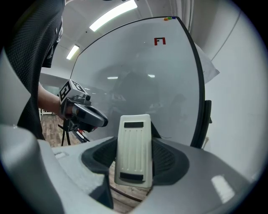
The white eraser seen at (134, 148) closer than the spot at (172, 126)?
Yes.
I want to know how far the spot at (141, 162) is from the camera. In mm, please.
The camera is 66 millimeters from the spot at (141, 162).
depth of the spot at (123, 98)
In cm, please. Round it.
About 25 centimeters from the camera.
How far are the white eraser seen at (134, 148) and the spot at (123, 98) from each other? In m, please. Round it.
My estimate is 0.20 meters.
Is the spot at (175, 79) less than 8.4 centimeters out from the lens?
No.
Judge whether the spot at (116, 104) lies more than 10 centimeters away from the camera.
Yes.
